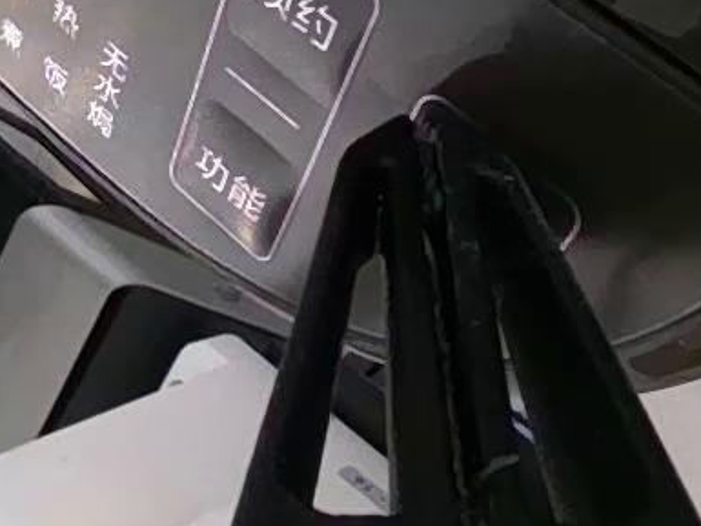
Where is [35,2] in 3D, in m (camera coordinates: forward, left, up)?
(0.171, 0.046, 0.038)

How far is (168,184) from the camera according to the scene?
166 millimetres

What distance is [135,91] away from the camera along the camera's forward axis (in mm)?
164

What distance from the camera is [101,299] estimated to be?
1.376 ft

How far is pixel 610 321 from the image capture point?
0.437ft

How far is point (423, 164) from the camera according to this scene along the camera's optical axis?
130 mm

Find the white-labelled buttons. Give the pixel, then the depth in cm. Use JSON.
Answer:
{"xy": [281, 82], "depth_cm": 14.8}

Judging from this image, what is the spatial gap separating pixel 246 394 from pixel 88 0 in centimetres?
22.7

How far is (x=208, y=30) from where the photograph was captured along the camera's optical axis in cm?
15.2

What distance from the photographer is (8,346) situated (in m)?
0.446

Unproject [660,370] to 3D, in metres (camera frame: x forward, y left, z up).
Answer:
(0.132, -0.034, -0.012)

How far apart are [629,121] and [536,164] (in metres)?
0.012

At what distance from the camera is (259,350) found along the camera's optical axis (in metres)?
0.405
